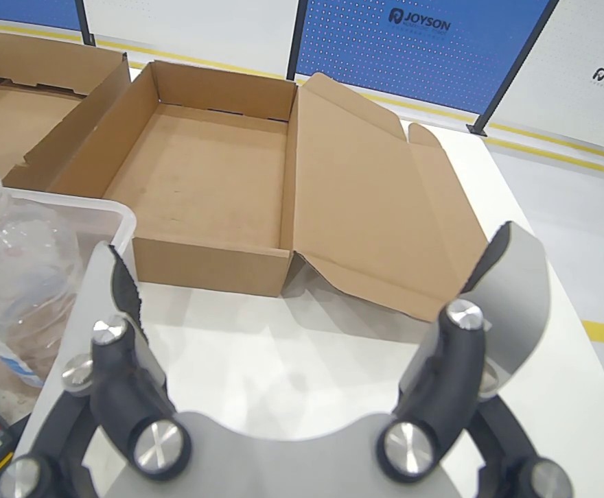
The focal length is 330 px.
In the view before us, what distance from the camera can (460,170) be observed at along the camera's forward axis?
525mm

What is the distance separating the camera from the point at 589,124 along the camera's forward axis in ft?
7.74

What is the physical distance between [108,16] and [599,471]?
9.770 feet

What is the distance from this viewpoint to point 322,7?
194.7 cm

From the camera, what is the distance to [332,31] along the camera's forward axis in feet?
6.72

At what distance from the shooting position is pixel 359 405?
0.27 meters

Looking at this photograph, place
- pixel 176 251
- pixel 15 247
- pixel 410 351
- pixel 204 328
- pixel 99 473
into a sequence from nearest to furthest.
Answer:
pixel 15 247
pixel 99 473
pixel 176 251
pixel 204 328
pixel 410 351

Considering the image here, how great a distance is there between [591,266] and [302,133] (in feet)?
6.34

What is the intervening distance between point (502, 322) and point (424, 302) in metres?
0.24

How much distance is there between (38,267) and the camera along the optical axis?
147 millimetres

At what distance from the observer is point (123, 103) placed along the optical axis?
0.37 metres

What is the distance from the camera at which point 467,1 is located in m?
1.85

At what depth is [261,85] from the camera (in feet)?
1.53

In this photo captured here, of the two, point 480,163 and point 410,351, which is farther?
point 480,163

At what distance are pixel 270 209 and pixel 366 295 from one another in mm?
174

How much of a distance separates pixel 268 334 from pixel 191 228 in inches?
5.61

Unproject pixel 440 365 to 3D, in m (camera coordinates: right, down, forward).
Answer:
(0.029, 0.024, 0.071)

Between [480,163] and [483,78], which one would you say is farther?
[483,78]

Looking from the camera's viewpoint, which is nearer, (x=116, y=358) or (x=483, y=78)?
(x=116, y=358)

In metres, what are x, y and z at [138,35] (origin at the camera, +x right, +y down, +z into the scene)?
(-1.152, -1.507, 2.133)

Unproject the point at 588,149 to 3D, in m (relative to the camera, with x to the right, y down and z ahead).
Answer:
(2.340, -0.801, 2.591)

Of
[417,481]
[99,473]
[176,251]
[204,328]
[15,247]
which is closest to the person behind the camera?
[417,481]

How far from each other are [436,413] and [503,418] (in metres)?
0.02
